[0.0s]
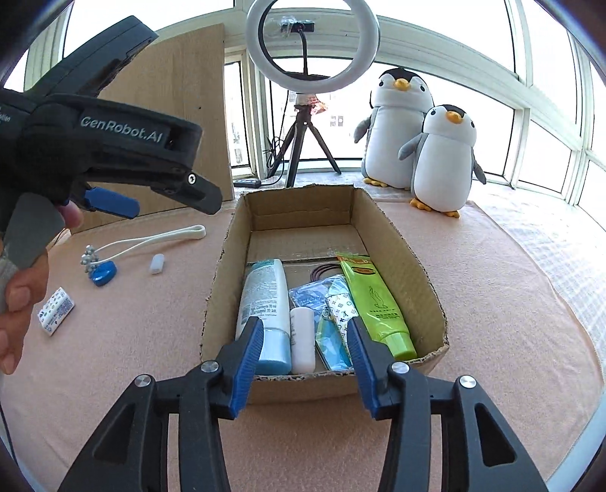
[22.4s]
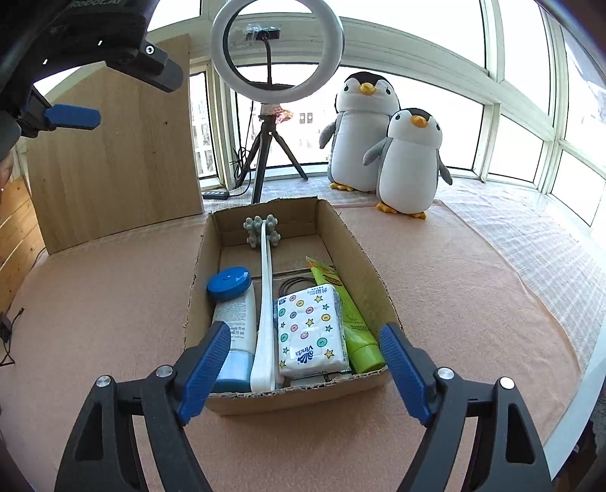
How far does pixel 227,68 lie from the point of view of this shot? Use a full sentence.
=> The range from the camera to pixel 227,68 is 318mm.
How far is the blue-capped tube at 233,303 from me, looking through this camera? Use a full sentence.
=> The blue-capped tube at 233,303 appears at a camera distance of 227mm.
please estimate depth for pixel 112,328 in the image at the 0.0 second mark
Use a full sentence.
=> Pixel 112,328 in the image at the 0.0 second mark has a depth from the camera of 208mm.
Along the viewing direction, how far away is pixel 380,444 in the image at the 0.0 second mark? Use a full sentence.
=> The range from the camera to pixel 380,444 in the image at the 0.0 second mark is 127mm.
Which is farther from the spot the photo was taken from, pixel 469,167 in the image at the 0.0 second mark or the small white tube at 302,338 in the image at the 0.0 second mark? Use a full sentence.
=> Ranking pixel 469,167 in the image at the 0.0 second mark and the small white tube at 302,338 in the image at the 0.0 second mark by depth, the farther comes out as pixel 469,167 in the image at the 0.0 second mark.
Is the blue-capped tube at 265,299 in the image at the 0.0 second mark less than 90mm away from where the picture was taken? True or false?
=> False
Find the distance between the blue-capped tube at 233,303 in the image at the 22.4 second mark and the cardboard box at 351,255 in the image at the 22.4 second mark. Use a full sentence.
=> Between the blue-capped tube at 233,303 in the image at the 22.4 second mark and the cardboard box at 351,255 in the image at the 22.4 second mark, the distance is 139mm.
